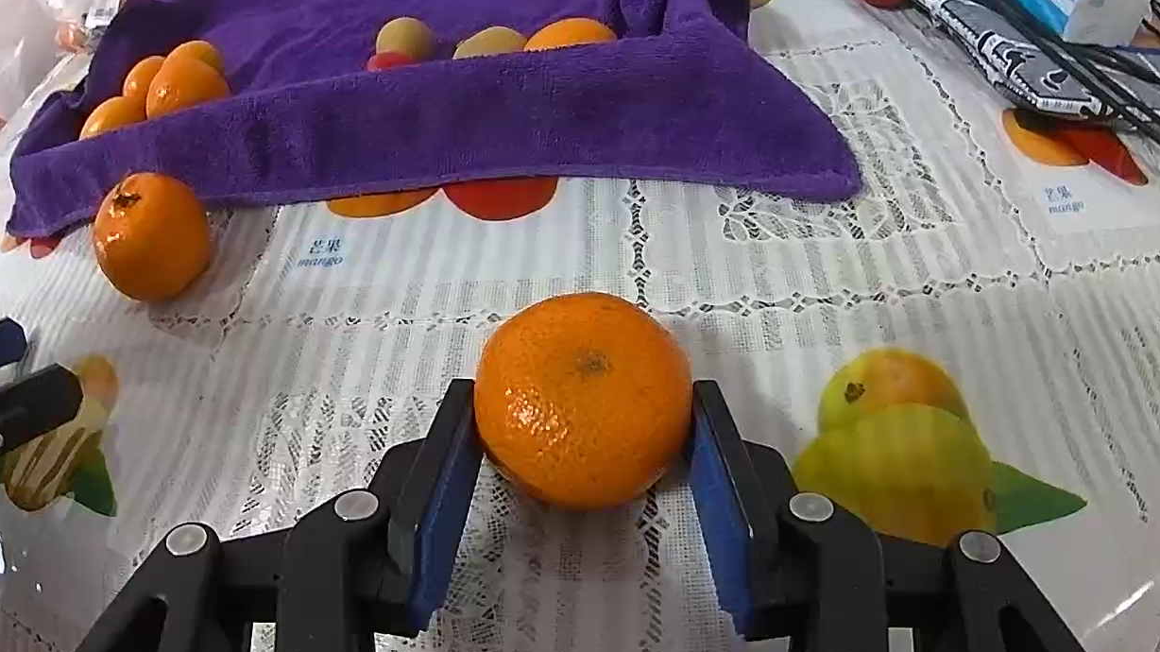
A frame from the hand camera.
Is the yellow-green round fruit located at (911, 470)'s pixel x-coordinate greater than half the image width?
Yes.
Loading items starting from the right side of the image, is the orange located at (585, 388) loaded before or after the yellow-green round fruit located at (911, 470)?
After.
